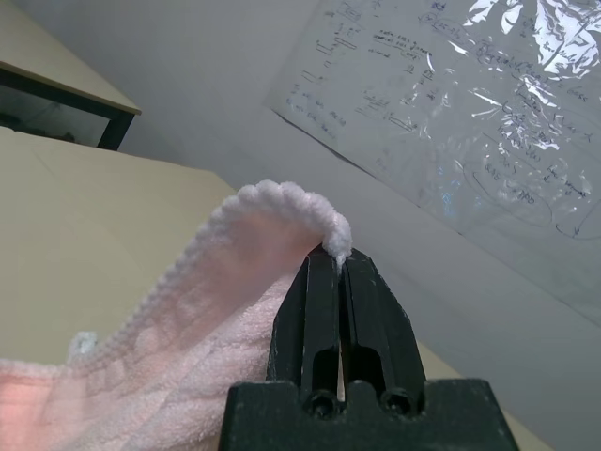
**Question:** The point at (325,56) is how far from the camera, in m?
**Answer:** 1.541

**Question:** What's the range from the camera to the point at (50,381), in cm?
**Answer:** 23.7

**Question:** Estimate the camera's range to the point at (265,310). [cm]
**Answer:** 12.8

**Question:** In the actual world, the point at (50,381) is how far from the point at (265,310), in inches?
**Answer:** 7.8

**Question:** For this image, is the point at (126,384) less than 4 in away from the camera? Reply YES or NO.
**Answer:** NO

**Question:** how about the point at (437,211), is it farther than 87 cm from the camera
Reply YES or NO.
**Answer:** YES

